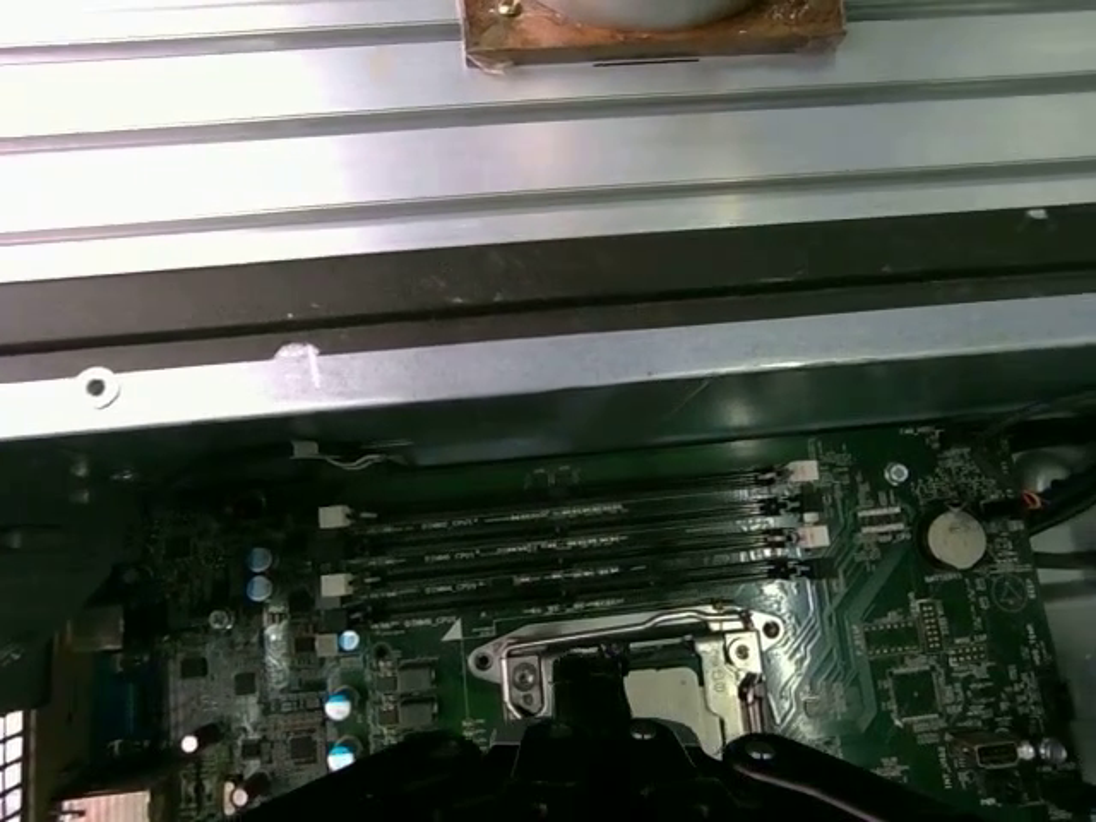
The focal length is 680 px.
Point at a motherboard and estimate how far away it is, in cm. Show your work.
Position in the image: (827, 591)
Edges: (168, 625), (1047, 624)
Size in pixels = √((1047 - 168)² + (625 - 624)²) = 879 px
Physical size ≈ 29.3 cm
Depth = focal length × physical size / size in pixels = 680 × 29.3 / 879 = 22.7 cm
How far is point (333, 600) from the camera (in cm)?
20.9
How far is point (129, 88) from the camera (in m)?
0.263
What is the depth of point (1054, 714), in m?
0.223
